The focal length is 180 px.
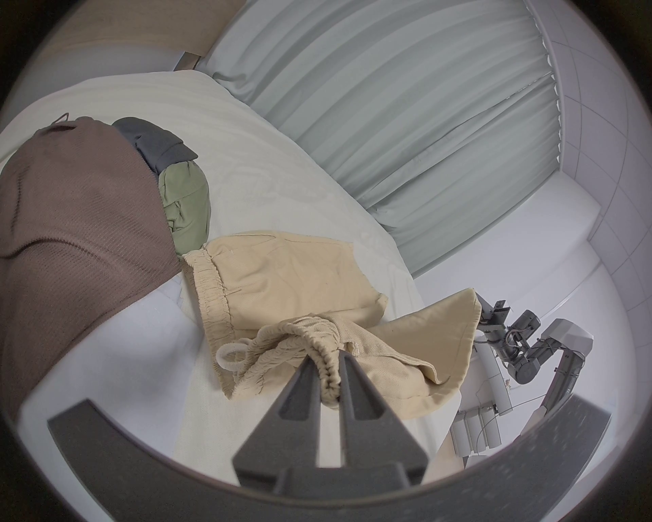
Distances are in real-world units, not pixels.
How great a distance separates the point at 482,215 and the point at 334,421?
2.217 metres

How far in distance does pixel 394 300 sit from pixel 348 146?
0.976 meters

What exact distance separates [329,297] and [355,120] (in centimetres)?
108.6

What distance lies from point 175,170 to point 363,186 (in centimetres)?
128.5

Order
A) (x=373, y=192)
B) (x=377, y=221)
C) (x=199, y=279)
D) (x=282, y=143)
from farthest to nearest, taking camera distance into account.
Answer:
(x=377, y=221)
(x=373, y=192)
(x=282, y=143)
(x=199, y=279)

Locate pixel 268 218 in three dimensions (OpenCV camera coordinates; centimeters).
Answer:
(-11.5, -8.6, 33.6)

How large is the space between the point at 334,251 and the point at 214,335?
348 mm

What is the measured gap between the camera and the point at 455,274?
178.3cm

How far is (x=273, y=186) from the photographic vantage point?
423mm

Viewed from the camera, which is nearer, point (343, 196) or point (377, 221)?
point (343, 196)

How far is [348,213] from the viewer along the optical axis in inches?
33.57

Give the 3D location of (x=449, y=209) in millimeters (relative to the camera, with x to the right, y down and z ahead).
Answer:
(1165, -492, 1419)

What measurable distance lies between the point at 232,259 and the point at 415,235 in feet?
5.912

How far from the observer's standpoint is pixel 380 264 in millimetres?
784

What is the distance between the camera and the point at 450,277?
1818mm

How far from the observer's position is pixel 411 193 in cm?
128.5

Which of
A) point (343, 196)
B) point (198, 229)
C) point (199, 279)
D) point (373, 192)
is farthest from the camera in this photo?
point (373, 192)

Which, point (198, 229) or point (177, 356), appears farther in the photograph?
point (198, 229)

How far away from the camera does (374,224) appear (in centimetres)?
127.9

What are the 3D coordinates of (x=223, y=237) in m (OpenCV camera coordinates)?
(-0.136, -0.033, 0.213)

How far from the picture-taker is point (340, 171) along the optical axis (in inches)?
45.02

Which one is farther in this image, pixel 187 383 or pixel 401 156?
pixel 401 156

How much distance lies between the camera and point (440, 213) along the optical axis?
1454 mm
